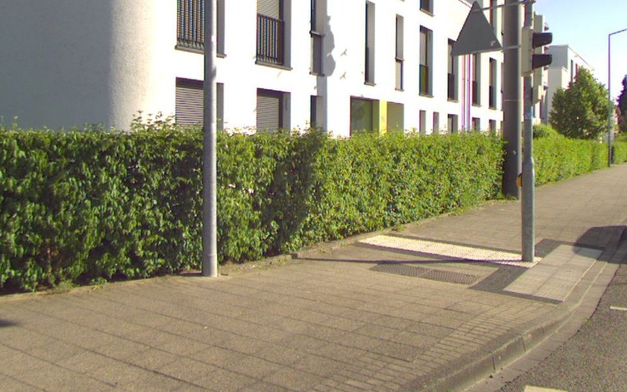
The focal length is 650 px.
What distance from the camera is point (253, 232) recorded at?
768 cm

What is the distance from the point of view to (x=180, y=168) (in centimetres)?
660

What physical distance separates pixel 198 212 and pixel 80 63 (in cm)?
492

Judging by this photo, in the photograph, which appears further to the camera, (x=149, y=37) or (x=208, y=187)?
(x=149, y=37)

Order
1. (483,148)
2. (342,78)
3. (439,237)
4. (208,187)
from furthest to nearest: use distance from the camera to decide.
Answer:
(342,78) → (483,148) → (439,237) → (208,187)

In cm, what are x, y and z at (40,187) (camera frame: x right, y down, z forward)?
(-244, -7, 560)

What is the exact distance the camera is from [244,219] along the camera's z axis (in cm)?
740

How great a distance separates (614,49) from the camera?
42677mm

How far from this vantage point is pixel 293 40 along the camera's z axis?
14.7 m

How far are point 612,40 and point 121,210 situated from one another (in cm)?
4307

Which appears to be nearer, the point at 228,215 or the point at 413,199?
the point at 228,215

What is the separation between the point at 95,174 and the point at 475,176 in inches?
431

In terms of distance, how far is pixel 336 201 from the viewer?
30.5ft

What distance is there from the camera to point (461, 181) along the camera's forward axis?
46.3 feet

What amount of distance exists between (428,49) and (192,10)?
532 inches

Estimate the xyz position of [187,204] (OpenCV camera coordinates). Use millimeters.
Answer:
(-1306, 86, 6660)

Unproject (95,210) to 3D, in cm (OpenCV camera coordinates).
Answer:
(-204, 13, 595)

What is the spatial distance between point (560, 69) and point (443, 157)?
41732 millimetres

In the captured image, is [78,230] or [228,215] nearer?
[78,230]

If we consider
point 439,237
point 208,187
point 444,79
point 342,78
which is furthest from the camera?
point 444,79

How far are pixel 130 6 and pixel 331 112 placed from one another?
23.5 ft

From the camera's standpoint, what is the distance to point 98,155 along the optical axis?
602 cm

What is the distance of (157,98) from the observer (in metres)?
10.8
